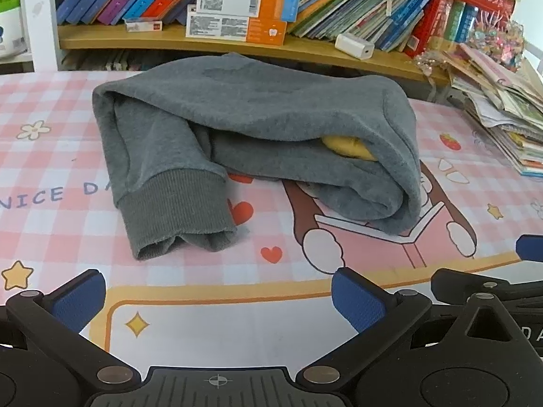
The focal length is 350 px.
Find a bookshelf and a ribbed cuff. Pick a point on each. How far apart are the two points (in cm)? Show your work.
Bookshelf: at (73, 36), depth: about 45.9 cm
Ribbed cuff: at (180, 202), depth: about 24.7 cm
Gap across the image: about 30.2 cm
Depth gap = 45.9 - 24.7 = 21.2 cm
Distance = sqrt(gap across the image^2 + depth gap^2) = sqrt(30.2^2 + 21.2^2) = 36.9 cm
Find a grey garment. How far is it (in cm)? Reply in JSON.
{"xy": [188, 121], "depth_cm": 29.7}
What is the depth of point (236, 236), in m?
0.27
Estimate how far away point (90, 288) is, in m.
0.12
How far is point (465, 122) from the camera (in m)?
0.49
